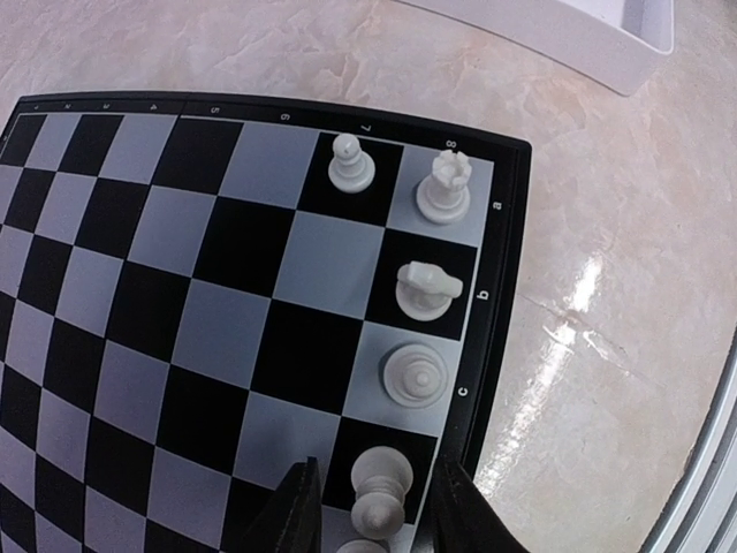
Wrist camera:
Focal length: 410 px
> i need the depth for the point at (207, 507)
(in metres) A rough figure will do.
0.12 metres.
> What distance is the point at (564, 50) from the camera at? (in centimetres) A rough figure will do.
15 centimetres.
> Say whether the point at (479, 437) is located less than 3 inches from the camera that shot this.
No.
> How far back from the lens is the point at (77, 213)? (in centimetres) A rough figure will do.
14 centimetres.
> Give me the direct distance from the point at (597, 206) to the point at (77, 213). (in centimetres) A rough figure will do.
22 centimetres.
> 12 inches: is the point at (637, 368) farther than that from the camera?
No.
